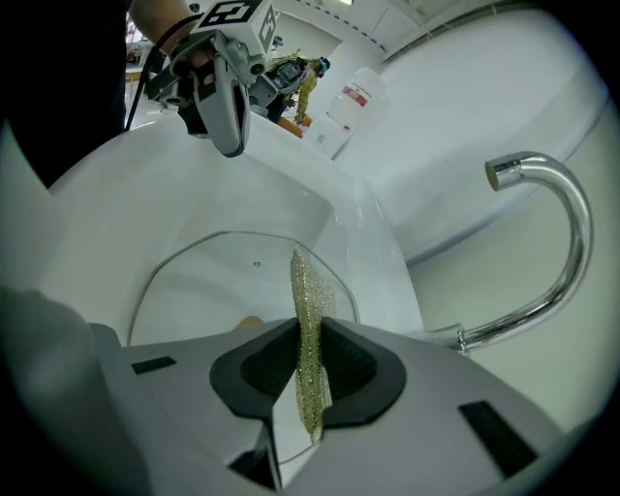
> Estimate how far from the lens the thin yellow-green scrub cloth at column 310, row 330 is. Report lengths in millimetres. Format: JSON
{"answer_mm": 98}
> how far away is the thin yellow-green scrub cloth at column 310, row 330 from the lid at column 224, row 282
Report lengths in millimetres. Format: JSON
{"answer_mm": 202}
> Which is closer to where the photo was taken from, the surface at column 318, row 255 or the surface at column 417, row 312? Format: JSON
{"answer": "surface at column 417, row 312"}
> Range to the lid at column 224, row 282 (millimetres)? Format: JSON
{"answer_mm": 232}
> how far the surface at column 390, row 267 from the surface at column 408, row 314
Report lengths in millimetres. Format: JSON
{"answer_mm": 91}
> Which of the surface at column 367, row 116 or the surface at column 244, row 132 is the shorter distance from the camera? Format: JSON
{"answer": "surface at column 244, row 132"}
